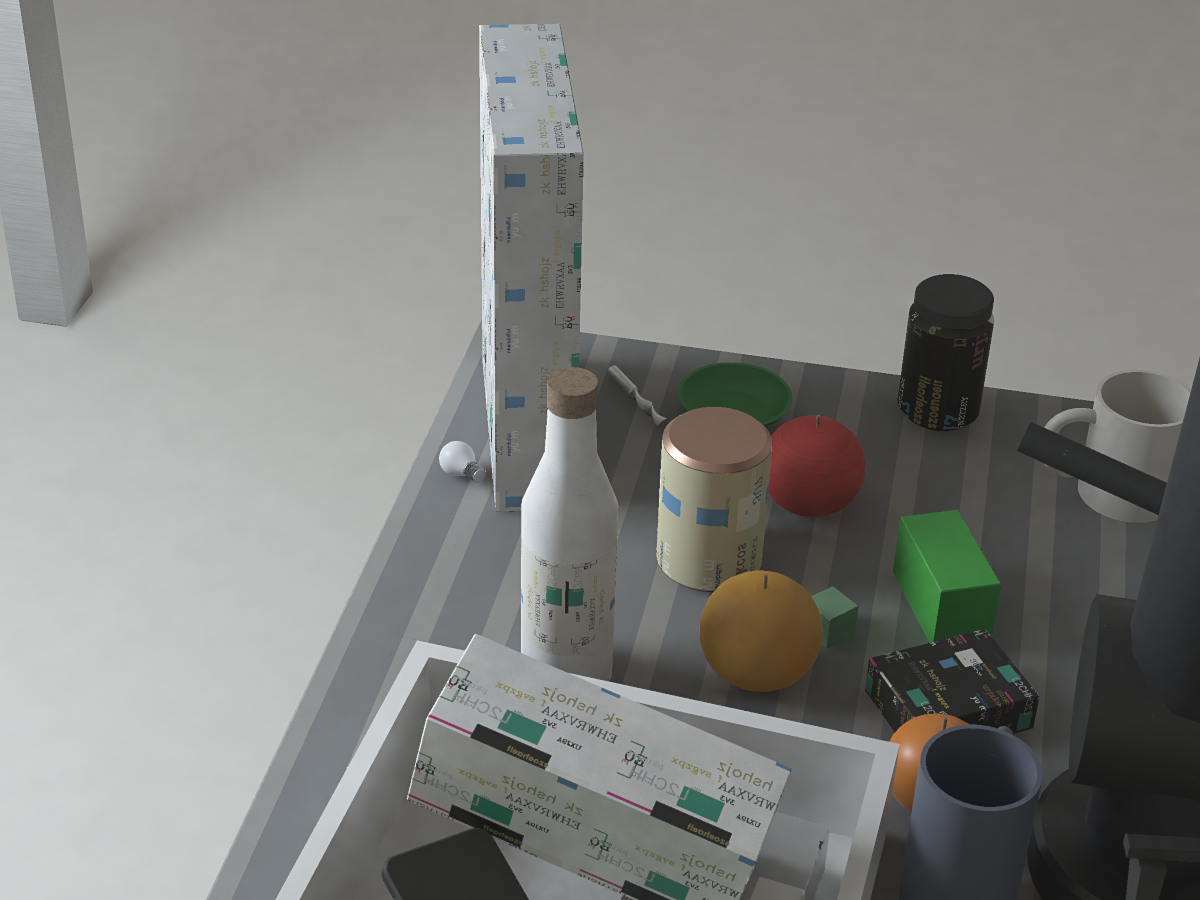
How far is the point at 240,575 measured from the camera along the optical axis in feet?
8.036

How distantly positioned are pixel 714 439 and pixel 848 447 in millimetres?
127

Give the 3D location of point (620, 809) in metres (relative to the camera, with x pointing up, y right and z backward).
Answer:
(-0.191, 0.011, -1.127)

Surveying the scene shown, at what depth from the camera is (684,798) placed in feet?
3.721

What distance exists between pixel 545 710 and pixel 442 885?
109 millimetres

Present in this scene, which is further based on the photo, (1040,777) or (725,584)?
(725,584)

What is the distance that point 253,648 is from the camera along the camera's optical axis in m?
2.349

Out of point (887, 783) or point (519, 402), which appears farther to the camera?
point (519, 402)

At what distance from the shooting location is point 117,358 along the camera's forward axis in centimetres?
280.2

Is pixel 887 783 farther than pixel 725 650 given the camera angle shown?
No

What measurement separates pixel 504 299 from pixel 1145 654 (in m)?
0.507

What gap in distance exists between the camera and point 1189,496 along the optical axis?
104.3cm

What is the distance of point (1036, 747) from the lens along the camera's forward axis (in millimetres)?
1349

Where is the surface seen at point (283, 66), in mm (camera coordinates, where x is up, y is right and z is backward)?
(634, -523, -3507)

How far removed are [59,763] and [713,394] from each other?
92.5 centimetres

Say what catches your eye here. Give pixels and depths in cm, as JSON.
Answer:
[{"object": "box", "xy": [527, 241], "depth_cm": 139.9}]

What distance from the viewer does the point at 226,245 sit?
119.75 inches

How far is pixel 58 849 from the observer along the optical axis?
210.2 centimetres
